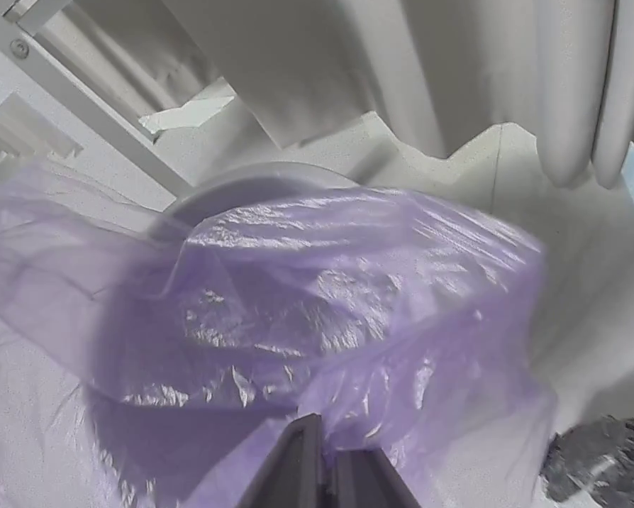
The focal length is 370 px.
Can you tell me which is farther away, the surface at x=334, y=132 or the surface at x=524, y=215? The surface at x=334, y=132.
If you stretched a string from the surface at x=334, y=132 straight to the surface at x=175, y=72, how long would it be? 37.5 cm.
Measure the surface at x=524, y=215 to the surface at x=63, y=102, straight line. 44.8 cm.
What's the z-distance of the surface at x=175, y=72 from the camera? 65.5 cm.
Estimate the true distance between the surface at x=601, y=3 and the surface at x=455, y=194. 26.9 cm.
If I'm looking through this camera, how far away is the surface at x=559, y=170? 32.5 cm.
